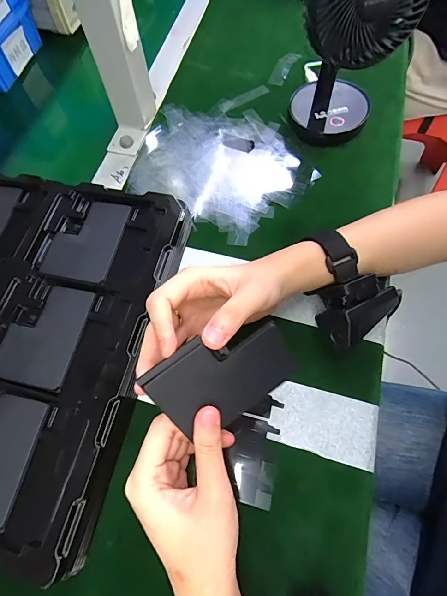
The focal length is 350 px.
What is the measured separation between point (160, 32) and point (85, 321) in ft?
2.448

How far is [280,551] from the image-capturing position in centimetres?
26.8

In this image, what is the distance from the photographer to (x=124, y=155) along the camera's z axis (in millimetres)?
431

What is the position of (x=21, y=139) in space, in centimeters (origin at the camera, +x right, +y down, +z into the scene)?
(-32.5, -25.5, 54.0)

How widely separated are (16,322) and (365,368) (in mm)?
315

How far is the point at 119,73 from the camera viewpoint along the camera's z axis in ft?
1.239

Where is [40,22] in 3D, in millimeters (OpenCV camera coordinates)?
(-288, -432, 524)

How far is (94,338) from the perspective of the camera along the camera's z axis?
0.302 metres

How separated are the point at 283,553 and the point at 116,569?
0.128 metres

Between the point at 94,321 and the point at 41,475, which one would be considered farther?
the point at 94,321

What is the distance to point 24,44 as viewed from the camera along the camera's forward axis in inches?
20.00

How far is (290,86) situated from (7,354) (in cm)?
46.4

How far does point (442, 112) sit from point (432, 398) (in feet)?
2.715

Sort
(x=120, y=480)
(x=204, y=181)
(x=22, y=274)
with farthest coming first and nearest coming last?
1. (x=204, y=181)
2. (x=22, y=274)
3. (x=120, y=480)

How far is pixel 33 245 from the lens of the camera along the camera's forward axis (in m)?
0.339

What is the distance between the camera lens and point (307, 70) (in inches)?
18.26

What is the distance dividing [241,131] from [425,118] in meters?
0.786

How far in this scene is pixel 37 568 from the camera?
0.229 metres

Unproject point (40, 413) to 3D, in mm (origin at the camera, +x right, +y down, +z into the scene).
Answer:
(-148, 92, 277)

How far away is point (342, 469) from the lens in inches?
11.39

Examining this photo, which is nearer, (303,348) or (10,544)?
(10,544)

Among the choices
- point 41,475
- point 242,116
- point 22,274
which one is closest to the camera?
point 41,475

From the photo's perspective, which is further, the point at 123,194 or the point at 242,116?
the point at 242,116
